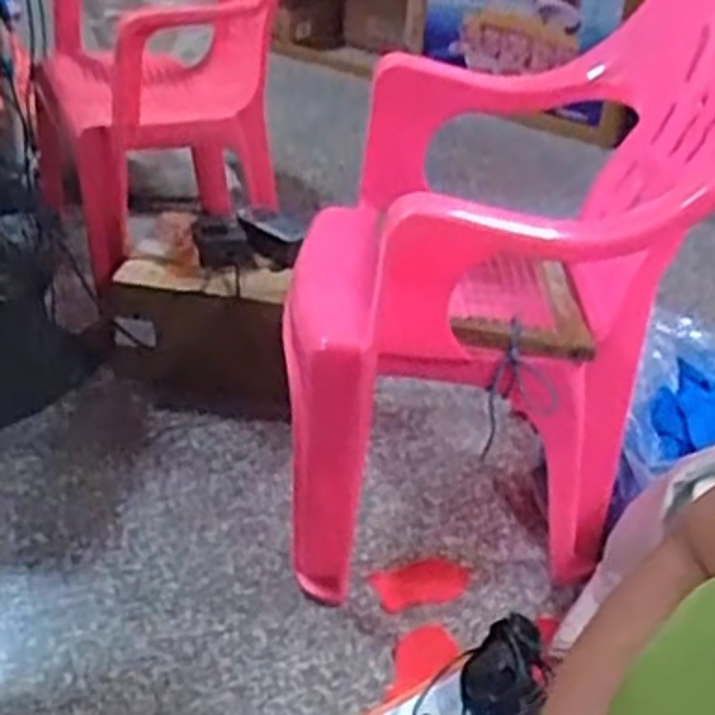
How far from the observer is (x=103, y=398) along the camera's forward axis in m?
1.520

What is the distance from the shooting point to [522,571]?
128.6 centimetres

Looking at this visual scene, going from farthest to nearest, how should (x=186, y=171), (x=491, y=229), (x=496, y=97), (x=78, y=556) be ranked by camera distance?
(x=186, y=171) → (x=496, y=97) → (x=78, y=556) → (x=491, y=229)

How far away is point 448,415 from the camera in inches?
60.86

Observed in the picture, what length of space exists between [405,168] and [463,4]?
1.463 metres

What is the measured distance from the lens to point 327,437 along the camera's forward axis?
116.7 centimetres

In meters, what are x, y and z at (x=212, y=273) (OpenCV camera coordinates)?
(-0.212, -0.122, 1.550)

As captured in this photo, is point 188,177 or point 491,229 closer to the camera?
point 491,229

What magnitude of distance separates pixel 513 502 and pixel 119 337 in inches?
23.26

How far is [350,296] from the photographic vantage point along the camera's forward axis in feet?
4.118

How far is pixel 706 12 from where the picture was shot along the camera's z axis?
1228 millimetres

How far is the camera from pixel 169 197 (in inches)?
87.77

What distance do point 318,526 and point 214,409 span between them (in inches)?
14.78

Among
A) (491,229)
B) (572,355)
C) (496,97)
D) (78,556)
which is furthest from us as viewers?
(496,97)

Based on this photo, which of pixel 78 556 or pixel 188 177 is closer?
pixel 78 556

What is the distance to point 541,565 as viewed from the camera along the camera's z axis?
4.259 ft

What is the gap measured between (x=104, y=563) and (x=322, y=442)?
308mm

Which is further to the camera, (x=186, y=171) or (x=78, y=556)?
(x=186, y=171)

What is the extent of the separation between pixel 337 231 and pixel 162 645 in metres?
0.542

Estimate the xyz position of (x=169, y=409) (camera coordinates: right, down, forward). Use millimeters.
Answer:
(-271, 76, 1520)

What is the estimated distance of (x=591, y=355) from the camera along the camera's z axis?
1.139 metres

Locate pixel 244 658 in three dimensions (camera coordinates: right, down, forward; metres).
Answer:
(-0.125, 0.331, 1.141)

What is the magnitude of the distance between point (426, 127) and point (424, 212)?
0.470 metres
